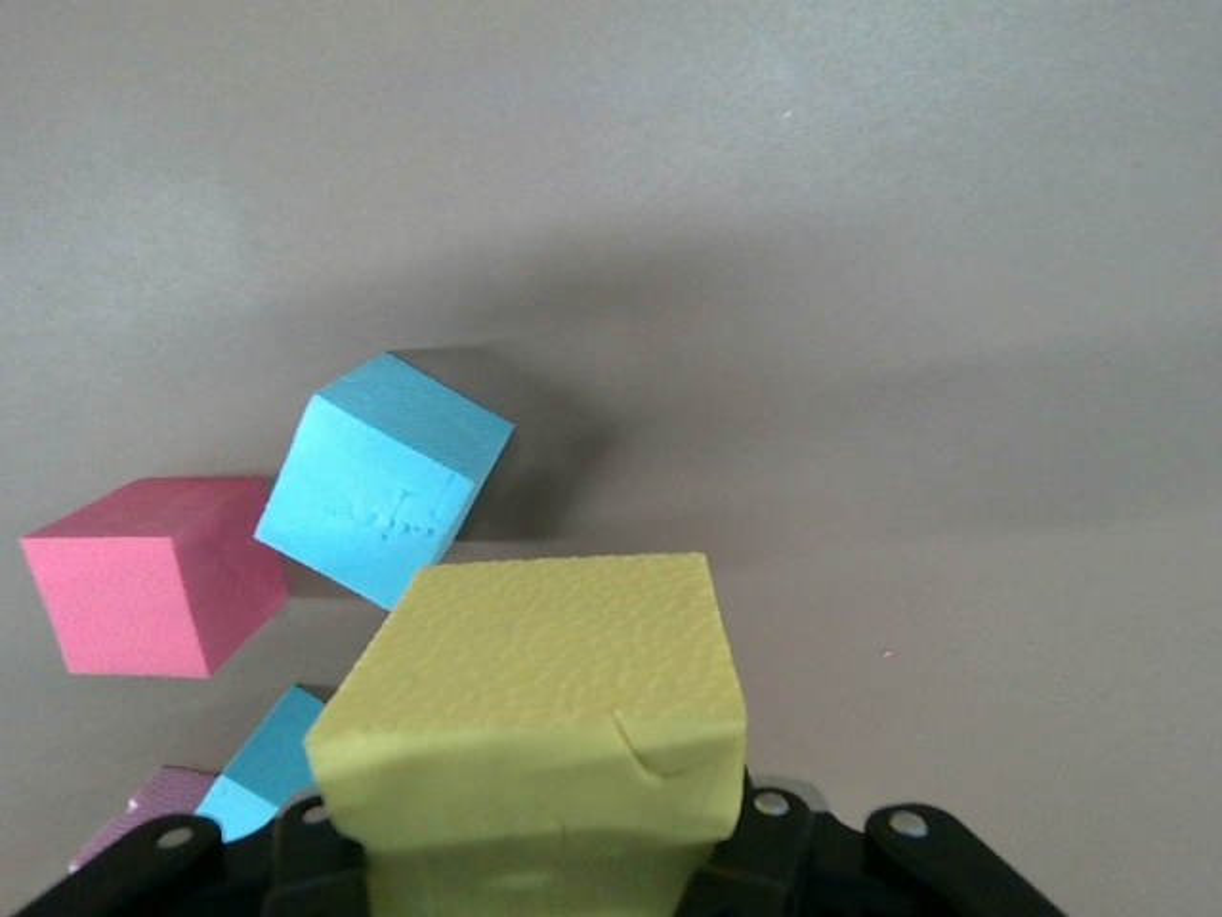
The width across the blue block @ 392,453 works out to 0.061 m.
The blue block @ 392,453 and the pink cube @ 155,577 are 0.108 m apart.
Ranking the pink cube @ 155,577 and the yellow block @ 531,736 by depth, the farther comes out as the pink cube.
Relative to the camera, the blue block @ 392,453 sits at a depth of 0.239 m.
